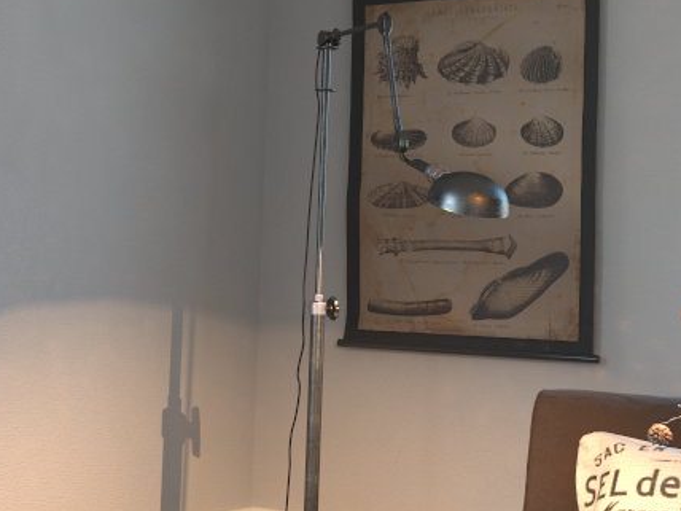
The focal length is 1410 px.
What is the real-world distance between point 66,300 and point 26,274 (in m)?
0.18

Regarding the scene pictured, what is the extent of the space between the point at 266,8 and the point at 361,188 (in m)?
0.69

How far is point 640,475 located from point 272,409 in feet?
5.17

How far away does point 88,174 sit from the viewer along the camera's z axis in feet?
12.1

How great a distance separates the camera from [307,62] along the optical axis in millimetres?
4465

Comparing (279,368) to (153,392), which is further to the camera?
(279,368)

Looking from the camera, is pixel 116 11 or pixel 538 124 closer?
pixel 116 11

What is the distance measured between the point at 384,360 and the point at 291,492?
0.52m

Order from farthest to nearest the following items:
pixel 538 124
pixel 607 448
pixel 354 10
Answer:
pixel 354 10
pixel 538 124
pixel 607 448

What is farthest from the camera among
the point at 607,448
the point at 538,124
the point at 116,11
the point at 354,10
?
the point at 354,10

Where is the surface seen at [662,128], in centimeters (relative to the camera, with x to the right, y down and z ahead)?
(87, -35, 395)

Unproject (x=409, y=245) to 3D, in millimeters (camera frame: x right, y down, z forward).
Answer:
(200, -30, 4237)

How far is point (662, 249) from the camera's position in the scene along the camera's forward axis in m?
3.94

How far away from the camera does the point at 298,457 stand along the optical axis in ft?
14.5

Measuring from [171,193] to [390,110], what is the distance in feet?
2.38

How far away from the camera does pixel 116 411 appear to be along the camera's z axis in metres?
3.84

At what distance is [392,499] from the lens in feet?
14.0

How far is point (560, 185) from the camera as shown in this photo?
4036 millimetres

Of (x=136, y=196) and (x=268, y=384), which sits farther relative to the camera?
(x=268, y=384)

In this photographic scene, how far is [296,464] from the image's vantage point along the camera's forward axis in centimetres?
442

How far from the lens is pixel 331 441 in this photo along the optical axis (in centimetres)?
437

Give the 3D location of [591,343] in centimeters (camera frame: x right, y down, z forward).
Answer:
(67, 23, 398)

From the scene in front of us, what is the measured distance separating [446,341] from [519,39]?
894mm
